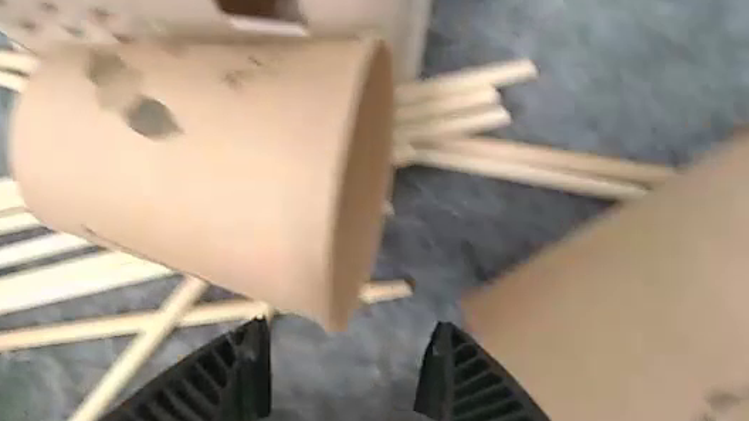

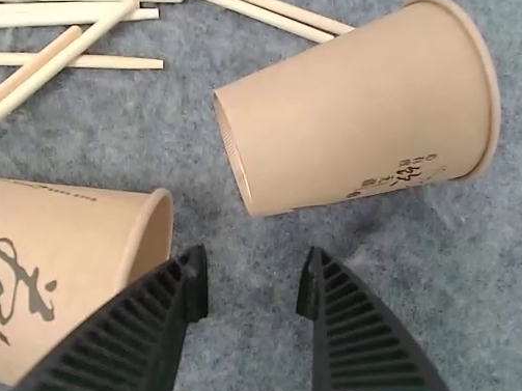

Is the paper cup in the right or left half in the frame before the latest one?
left

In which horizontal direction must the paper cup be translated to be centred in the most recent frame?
left

